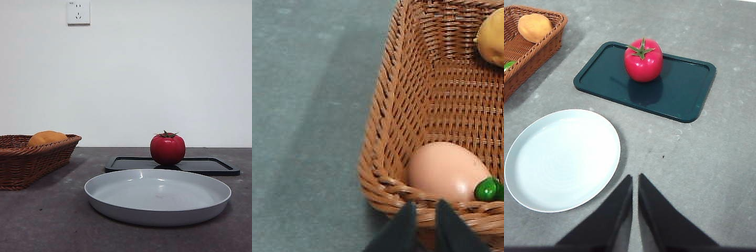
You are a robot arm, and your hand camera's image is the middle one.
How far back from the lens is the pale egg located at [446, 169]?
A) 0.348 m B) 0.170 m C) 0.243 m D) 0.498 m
C

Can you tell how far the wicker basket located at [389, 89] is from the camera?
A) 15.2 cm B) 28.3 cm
B

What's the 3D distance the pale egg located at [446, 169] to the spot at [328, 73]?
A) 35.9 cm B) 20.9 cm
B

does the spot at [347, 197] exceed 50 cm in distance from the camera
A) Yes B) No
B

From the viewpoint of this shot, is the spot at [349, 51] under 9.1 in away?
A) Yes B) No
B

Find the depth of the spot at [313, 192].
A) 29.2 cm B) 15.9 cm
A

